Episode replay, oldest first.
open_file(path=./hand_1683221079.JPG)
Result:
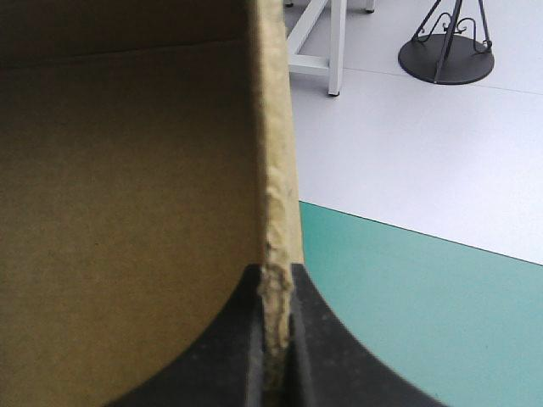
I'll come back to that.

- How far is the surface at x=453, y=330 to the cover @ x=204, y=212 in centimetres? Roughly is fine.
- 43 centimeters.
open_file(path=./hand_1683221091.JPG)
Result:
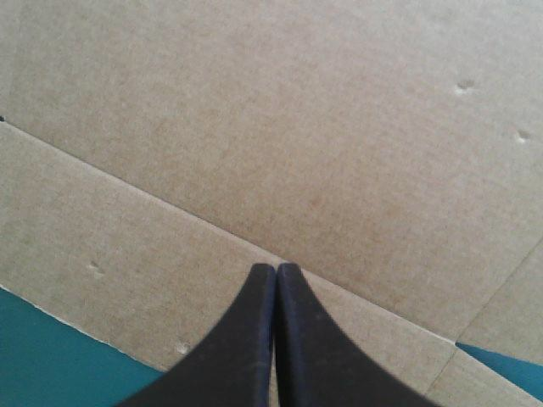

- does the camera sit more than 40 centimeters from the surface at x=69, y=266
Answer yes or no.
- No.
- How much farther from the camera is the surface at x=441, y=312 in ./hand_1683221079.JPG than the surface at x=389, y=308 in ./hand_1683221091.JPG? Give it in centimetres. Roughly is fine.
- 29 centimeters.
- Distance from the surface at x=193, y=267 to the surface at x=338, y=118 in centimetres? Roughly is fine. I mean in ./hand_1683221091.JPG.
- 12 centimeters.
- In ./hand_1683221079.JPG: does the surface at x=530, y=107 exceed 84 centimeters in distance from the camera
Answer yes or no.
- Yes.
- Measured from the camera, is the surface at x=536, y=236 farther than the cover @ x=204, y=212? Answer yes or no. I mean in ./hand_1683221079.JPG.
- Yes.
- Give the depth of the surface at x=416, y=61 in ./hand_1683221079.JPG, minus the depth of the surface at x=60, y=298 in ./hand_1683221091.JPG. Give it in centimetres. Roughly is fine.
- 214 centimeters.
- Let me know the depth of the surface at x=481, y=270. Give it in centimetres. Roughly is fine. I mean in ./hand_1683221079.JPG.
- 56 centimeters.
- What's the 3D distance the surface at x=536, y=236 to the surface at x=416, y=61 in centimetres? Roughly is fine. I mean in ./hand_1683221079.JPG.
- 122 centimeters.
